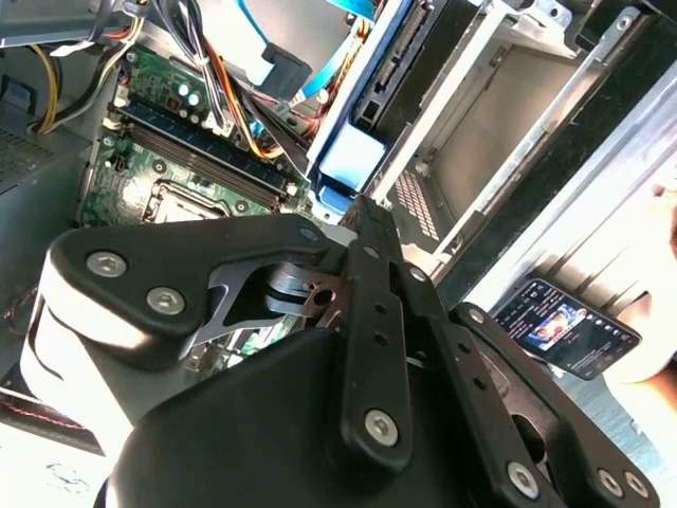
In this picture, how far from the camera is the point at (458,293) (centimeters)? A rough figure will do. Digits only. 21
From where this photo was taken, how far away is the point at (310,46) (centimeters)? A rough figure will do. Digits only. 31
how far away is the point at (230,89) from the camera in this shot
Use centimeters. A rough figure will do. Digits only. 26
